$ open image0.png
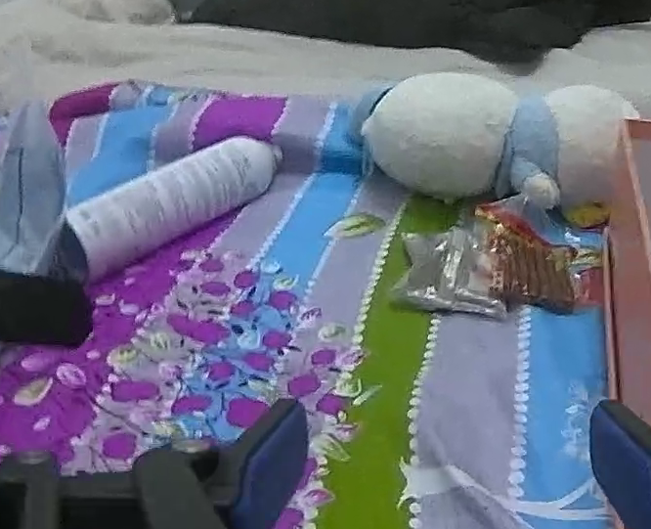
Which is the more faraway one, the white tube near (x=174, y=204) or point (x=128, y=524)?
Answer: Comparing how far the white tube near (x=174, y=204) and point (x=128, y=524) are from the camera, the farther is the white tube near (x=174, y=204).
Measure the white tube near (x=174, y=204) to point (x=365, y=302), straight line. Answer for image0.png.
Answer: Going straight from the white tube near (x=174, y=204) to point (x=365, y=302) covers 7.2 inches.
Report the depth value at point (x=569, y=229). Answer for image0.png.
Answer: The z-distance from the camera to point (x=569, y=229) is 21.5 inches.
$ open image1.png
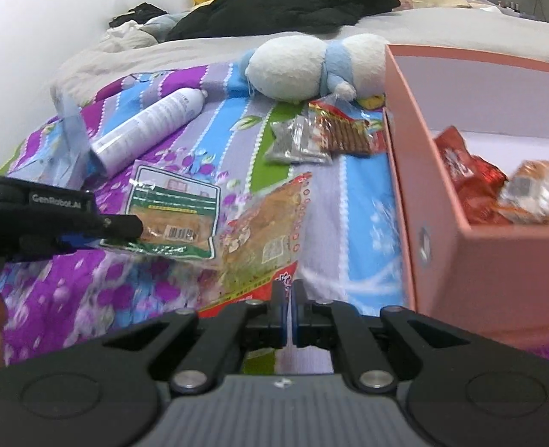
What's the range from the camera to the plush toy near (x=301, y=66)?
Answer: The distance from the camera to the plush toy near (x=301, y=66) is 15.9 inches.
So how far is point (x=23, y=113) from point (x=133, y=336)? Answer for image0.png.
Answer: In the real scene, point (x=23, y=113) and point (x=133, y=336) are separated by 7.5 inches, point to point.
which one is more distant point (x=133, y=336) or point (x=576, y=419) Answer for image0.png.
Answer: Of point (x=133, y=336) and point (x=576, y=419), the one sitting further away is point (x=133, y=336).
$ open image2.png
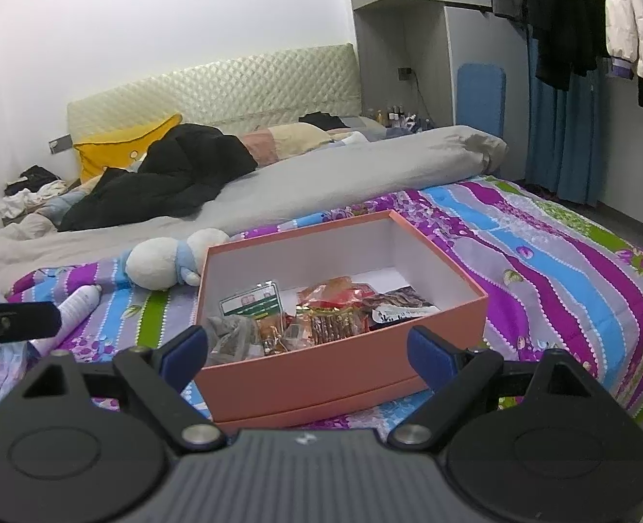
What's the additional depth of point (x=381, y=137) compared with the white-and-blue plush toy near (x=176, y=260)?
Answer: With the white-and-blue plush toy near (x=176, y=260) set to zero depth, point (x=381, y=137) sits at 29.9 inches.
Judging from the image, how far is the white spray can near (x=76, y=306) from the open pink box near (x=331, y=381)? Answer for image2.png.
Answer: The white spray can near (x=76, y=306) and the open pink box near (x=331, y=381) sit about 22.3 inches from each other.
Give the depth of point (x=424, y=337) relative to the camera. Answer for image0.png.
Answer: Point (x=424, y=337) has a depth from the camera of 17.7 inches.
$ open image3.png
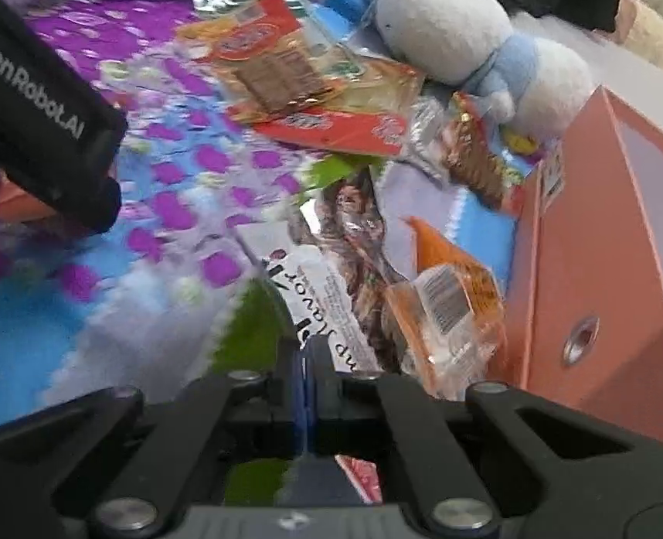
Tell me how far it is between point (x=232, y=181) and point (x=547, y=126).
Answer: The actual distance between point (x=232, y=181) and point (x=547, y=126) is close to 12.7 inches.
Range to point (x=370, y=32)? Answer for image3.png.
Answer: Point (x=370, y=32) appears at a camera distance of 21.7 inches.
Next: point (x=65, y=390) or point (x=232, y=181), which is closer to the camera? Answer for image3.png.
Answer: The nearer to the camera, of point (x=65, y=390) and point (x=232, y=181), is point (x=65, y=390).
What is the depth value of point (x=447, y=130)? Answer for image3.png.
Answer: Relative to the camera, point (x=447, y=130) sits at a depth of 16.9 inches.
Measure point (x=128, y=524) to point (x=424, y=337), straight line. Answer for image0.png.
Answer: The 3D distance between point (x=128, y=524) and point (x=424, y=337) comes to 14.7 inches.
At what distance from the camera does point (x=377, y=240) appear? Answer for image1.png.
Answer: Along the camera's viewing axis, point (x=377, y=240) is 10.3 inches out.
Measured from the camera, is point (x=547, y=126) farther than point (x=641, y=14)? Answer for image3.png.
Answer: No.
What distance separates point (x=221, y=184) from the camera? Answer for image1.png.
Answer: Looking through the camera, point (x=221, y=184) is about 14.3 inches away.
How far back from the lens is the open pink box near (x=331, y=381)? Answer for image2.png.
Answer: The estimated depth of the open pink box near (x=331, y=381) from the camera is 14.7 inches.
